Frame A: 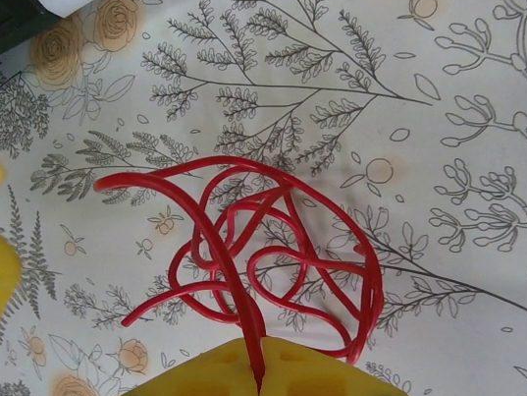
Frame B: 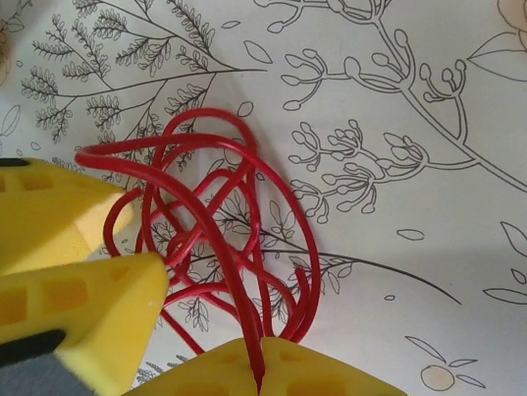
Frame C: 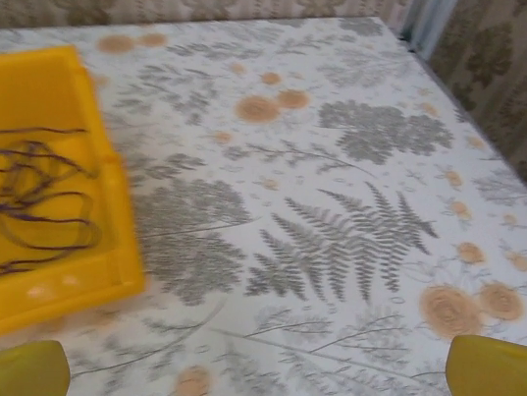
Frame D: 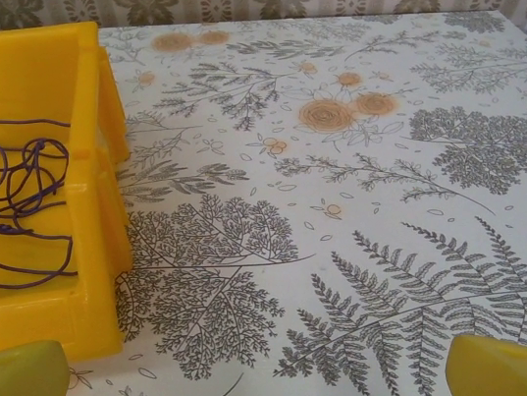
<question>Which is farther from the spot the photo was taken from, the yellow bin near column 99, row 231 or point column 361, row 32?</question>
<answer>point column 361, row 32</answer>
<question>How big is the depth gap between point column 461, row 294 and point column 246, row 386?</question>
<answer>about 29 millimetres</answer>
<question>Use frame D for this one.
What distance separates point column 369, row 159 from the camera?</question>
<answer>about 256 millimetres</answer>
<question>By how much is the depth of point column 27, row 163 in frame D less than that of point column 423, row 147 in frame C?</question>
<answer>118 millimetres</answer>
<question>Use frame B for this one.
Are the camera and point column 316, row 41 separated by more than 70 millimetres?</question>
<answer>yes</answer>
